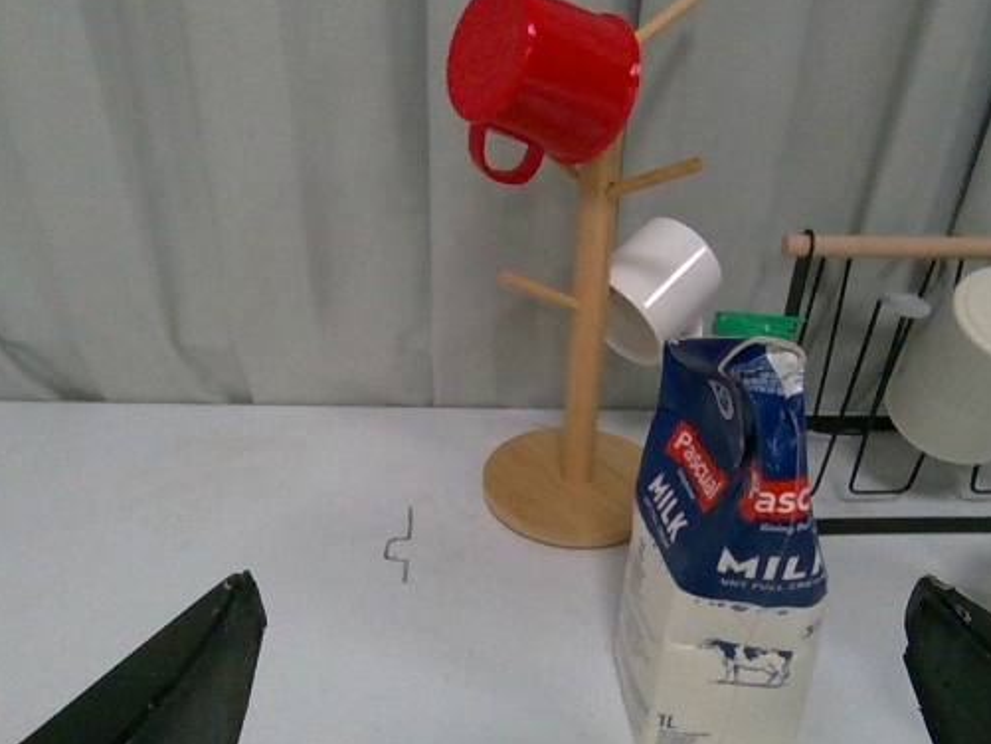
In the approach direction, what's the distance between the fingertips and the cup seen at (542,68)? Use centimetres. ~29 cm
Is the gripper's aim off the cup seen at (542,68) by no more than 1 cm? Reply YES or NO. NO
